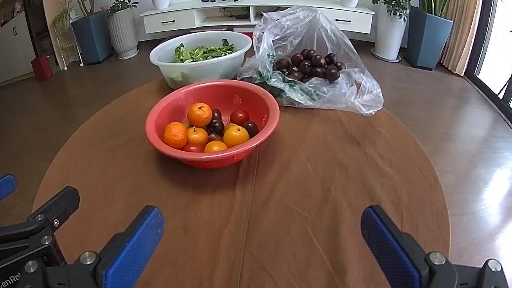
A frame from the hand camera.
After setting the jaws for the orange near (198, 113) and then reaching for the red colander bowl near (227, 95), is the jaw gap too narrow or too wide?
too narrow
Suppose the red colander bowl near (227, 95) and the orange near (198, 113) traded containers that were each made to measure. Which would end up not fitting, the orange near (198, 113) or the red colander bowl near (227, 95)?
the red colander bowl
